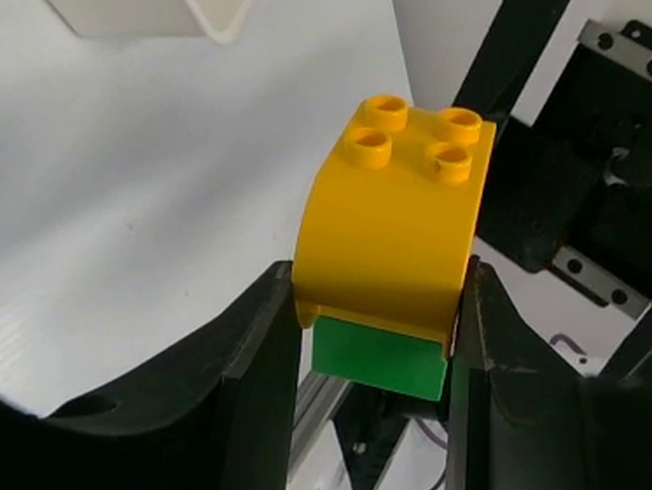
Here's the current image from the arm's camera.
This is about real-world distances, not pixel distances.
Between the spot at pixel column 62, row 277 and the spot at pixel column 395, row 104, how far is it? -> 260 mm
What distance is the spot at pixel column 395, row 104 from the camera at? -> 147 mm
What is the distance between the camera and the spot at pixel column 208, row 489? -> 73 mm
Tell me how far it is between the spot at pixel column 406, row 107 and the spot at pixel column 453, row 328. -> 57 mm
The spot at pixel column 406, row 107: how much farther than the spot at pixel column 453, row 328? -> 40 mm
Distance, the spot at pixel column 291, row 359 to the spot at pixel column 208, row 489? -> 50 mm
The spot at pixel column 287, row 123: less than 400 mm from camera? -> No
